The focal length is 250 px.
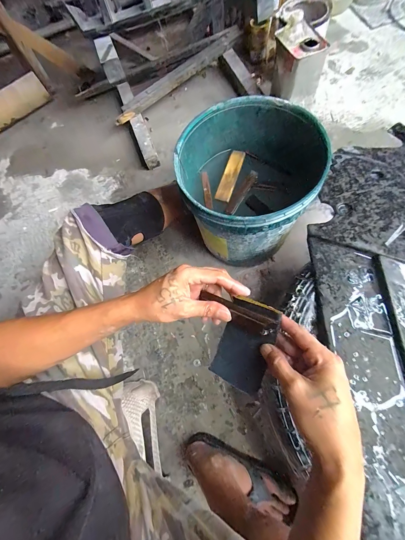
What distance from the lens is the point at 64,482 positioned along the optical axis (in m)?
0.25

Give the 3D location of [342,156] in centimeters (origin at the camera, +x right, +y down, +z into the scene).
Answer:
(31.4, -25.3, 55.3)

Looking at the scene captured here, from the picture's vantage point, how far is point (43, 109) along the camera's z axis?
110.7 cm

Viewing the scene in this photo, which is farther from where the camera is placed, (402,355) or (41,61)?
(41,61)

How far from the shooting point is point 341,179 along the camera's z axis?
536mm

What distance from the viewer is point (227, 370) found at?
0.32m

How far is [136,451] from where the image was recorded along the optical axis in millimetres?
392

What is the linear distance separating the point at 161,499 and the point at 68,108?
1.41 metres

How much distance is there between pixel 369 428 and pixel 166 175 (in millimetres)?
871

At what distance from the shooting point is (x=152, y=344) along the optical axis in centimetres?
71.5

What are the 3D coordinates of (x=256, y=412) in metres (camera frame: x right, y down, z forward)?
(0.135, 0.360, 0.623)

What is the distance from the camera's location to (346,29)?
103.2 centimetres

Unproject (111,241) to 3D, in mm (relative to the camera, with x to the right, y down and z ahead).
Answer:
(-184, -57, 500)

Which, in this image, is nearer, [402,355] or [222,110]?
[402,355]

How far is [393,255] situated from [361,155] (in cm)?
24.8

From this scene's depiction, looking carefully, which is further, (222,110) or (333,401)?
(222,110)

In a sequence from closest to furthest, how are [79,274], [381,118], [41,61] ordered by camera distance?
[79,274]
[381,118]
[41,61]

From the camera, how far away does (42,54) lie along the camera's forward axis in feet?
3.39

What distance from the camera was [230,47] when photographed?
1.00m

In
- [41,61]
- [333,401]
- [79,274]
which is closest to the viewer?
[333,401]

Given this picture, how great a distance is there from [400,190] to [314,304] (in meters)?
0.31

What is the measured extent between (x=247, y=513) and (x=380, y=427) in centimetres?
24.5

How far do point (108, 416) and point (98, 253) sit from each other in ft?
0.95
